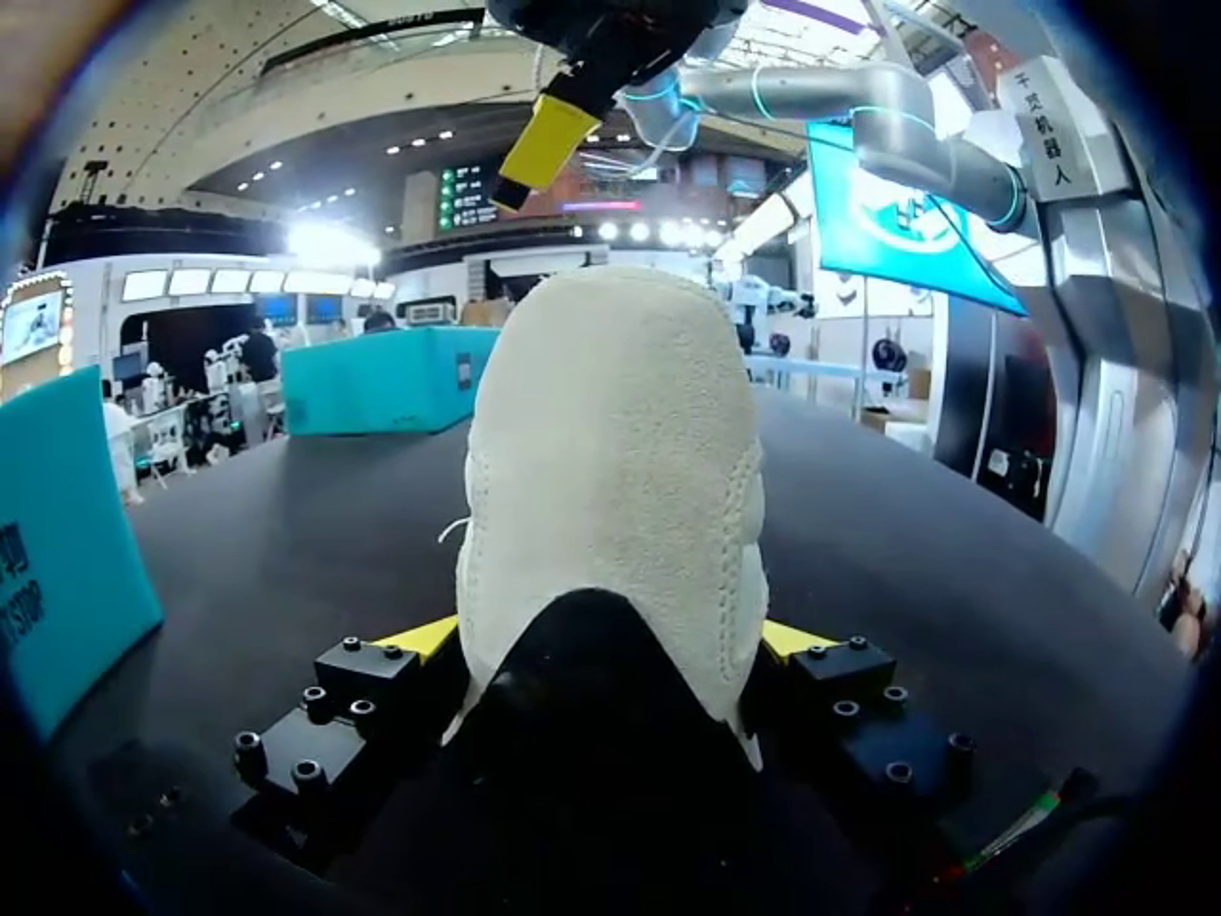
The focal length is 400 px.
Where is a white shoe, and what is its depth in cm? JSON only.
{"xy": [613, 458], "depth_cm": 7.6}
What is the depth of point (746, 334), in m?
2.965
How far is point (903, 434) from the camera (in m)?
1.605
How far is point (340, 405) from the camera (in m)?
0.487
